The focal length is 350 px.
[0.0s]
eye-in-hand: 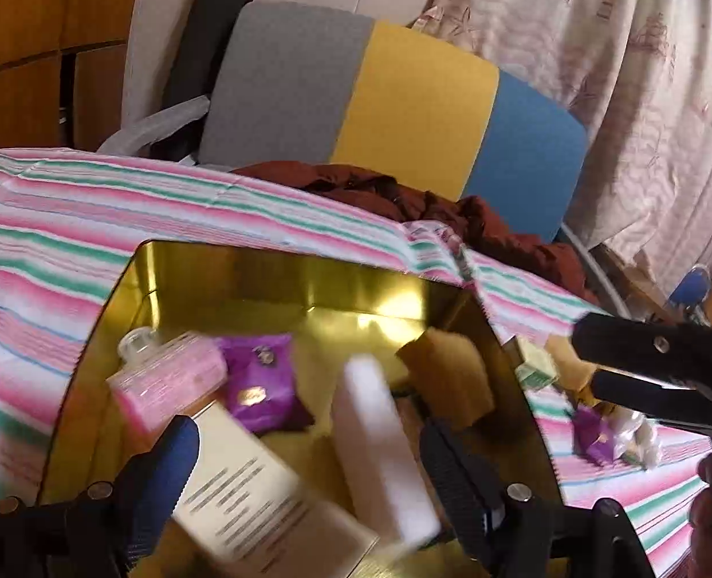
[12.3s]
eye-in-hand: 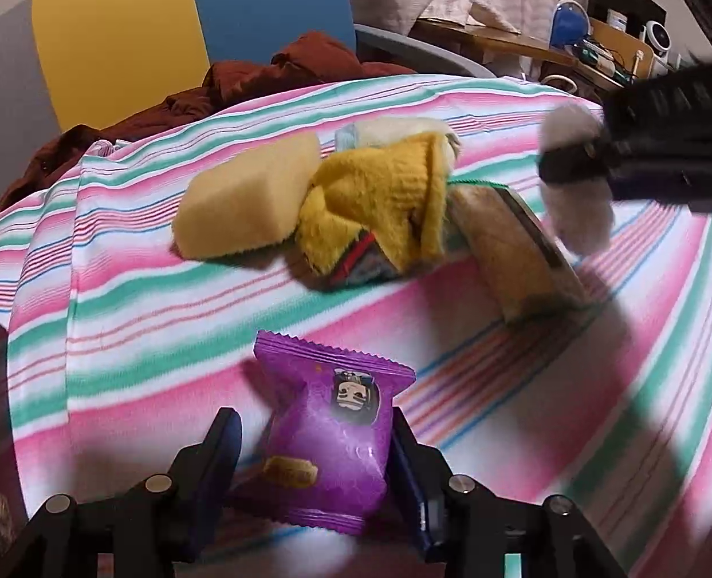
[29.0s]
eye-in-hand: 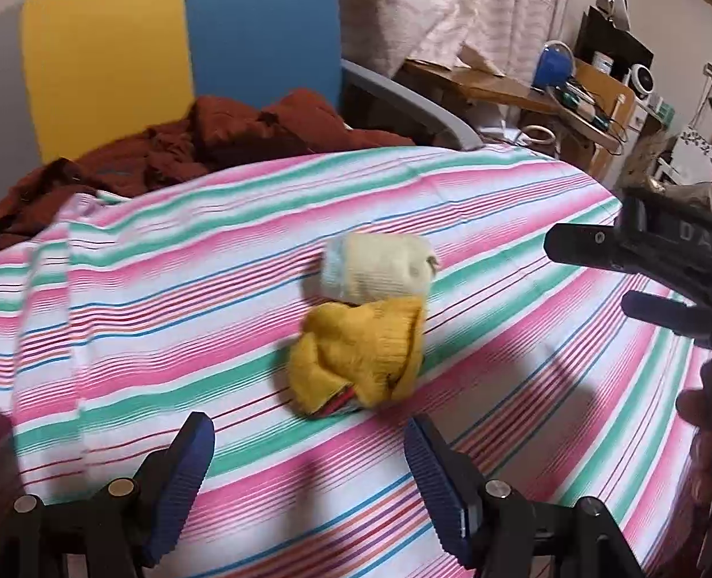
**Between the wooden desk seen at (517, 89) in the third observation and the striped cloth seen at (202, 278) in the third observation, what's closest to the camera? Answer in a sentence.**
Between the wooden desk seen at (517, 89) in the third observation and the striped cloth seen at (202, 278) in the third observation, the one that comes first in depth is the striped cloth.

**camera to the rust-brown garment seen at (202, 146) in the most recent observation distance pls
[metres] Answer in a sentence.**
The image puts the rust-brown garment seen at (202, 146) in the most recent observation at a depth of 0.516 m.

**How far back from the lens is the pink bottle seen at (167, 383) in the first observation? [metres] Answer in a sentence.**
The camera depth at the pink bottle seen at (167, 383) in the first observation is 0.166 m.

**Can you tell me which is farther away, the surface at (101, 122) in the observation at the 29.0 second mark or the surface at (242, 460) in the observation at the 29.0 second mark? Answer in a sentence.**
Between the surface at (101, 122) in the observation at the 29.0 second mark and the surface at (242, 460) in the observation at the 29.0 second mark, the object deeper in the scene is the surface at (101, 122) in the observation at the 29.0 second mark.

